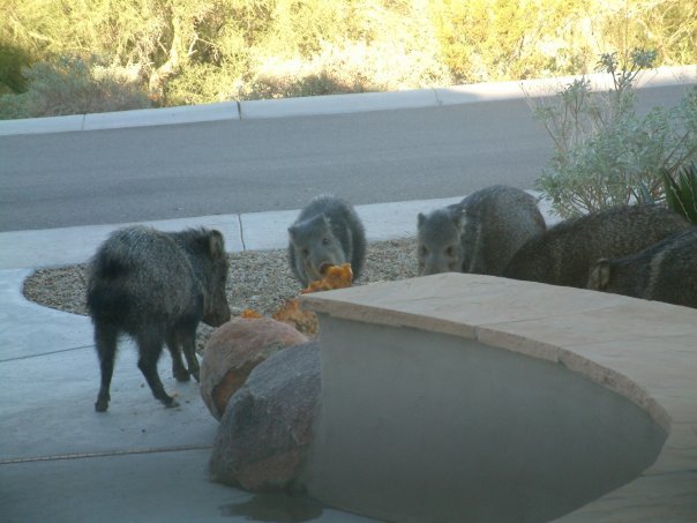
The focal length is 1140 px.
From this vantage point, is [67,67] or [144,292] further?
[67,67]

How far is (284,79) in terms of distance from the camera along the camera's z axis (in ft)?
59.1

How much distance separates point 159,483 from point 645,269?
208 cm

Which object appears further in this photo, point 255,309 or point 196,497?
point 255,309

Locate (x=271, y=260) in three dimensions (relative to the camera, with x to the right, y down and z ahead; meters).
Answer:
(-0.55, -0.01, 8.10)

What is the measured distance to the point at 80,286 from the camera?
7.67 m

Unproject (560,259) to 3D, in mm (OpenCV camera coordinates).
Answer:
(995, -11, 5359)

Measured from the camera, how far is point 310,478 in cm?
426

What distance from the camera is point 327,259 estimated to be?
679 cm

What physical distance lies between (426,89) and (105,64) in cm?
640

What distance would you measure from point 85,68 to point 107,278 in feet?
44.1

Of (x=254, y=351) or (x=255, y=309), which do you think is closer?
(x=254, y=351)

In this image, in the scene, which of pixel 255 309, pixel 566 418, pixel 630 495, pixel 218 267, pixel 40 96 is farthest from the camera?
pixel 40 96

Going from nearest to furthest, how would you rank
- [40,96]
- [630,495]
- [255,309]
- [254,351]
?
[630,495] → [254,351] → [255,309] → [40,96]

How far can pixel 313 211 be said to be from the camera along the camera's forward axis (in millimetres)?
7410

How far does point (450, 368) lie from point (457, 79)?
47.8 ft

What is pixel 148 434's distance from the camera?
5.04 metres

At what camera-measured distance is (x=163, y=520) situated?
4113 mm

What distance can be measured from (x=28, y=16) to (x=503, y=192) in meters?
16.0

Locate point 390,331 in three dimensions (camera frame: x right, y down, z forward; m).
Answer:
(0.14, 0.23, 3.74)

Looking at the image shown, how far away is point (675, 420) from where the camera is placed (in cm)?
266

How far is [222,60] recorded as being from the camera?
20.8 meters

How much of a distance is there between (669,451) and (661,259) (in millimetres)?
2042
